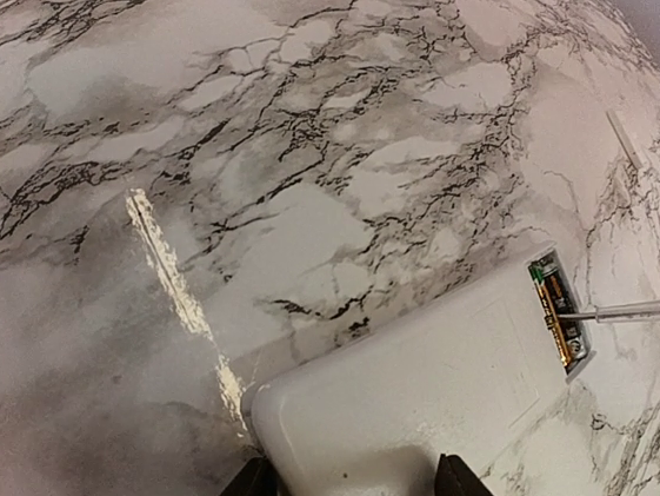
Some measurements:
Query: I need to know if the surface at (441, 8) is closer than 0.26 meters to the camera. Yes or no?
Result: Yes
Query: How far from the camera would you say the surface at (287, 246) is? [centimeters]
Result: Around 11.7 centimeters
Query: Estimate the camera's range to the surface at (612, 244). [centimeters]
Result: Around 18.2 centimeters
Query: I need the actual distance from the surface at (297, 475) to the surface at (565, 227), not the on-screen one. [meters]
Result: Around 0.161 meters
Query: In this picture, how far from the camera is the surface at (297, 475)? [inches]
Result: Around 3.2 inches
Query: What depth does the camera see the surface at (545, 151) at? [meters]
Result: Around 0.179 meters
